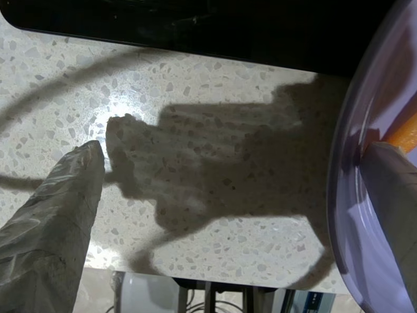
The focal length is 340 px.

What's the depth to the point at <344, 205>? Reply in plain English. The point at <344, 205> sits 13.0 centimeters from the camera.
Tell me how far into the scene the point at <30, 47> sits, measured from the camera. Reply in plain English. Judging by eye, the point at <30, 47> is 13.1 centimeters from the camera.
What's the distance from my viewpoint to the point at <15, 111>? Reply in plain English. The point at <15, 111> has a depth from the camera of 13.8 centimeters.
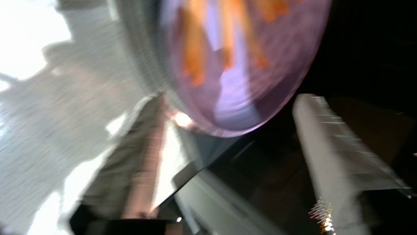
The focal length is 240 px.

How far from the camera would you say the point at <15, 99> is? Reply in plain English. The point at <15, 99> is at a depth of 17.8 centimeters.
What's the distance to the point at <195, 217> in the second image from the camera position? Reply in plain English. The distance from the camera to the point at <195, 217> in the second image comes out to 32.7 centimeters.
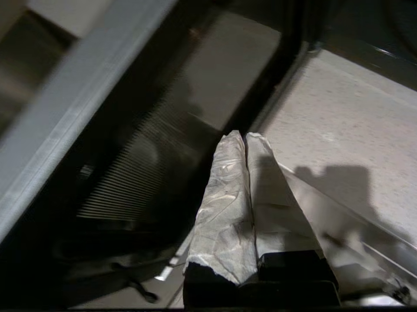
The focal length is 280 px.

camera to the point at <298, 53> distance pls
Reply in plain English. From where the picture was taken, the point at <298, 53> is about 41.0 centimeters away.
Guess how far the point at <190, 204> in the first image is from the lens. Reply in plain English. The distance between the lens and the point at <190, 204> in the first image is 15.2 centimeters.
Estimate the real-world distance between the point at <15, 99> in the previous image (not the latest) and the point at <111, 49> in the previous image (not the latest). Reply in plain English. The point at <15, 99> in the previous image (not the latest) and the point at <111, 49> in the previous image (not the latest) sit about 8.0 centimeters from each other.
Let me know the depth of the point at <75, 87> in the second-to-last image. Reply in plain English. The camera sees the point at <75, 87> in the second-to-last image at a depth of 20.1 centimeters.
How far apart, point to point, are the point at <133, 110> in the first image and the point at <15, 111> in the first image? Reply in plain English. The distance separating the point at <133, 110> in the first image and the point at <15, 111> in the first image is roughly 4.7 centimeters.
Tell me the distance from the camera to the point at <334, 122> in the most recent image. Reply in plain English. From the lens, the point at <334, 122> in the most recent image is about 38.3 centimeters away.
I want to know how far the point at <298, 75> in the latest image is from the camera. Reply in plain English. Looking through the camera, the point at <298, 75> in the latest image is about 41.3 centimeters away.
